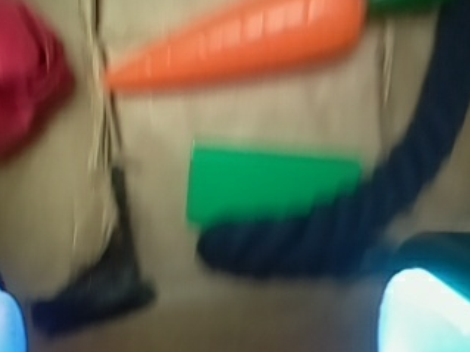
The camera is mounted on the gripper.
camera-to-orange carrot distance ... 0.168 m.
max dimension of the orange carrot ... 0.097 m.
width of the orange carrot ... 0.027 m.
